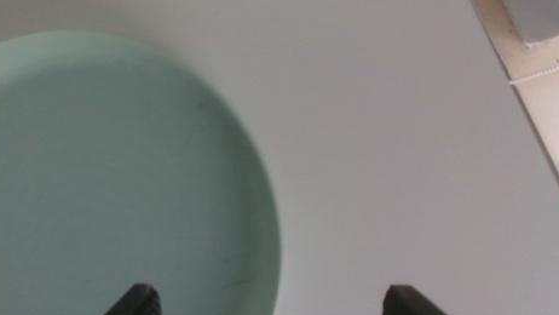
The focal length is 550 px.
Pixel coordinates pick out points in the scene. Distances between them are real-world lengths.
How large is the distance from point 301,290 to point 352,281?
0.02 meters

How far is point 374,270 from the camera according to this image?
0.23 meters

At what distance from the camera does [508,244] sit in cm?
23.0

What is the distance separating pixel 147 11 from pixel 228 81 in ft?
0.15

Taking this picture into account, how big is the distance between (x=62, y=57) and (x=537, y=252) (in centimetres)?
21.5

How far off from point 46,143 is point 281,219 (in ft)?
0.36

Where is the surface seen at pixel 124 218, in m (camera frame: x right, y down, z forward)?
(-0.070, 0.027, 0.240)

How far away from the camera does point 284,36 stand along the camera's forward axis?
0.23 meters

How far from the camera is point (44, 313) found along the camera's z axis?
0.25m

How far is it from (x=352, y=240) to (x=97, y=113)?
124 millimetres

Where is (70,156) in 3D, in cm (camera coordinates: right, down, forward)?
(-9.4, 0.0, 24.1)

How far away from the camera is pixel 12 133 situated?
9.56 inches

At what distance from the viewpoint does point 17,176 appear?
244 mm

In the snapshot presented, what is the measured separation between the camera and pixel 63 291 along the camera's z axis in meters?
0.24

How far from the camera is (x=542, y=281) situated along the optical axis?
230 mm

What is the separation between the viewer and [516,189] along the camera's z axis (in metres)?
0.23

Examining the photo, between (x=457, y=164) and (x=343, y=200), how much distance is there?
1.89 inches

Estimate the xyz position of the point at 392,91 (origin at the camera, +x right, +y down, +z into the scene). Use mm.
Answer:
(46, -27, 229)
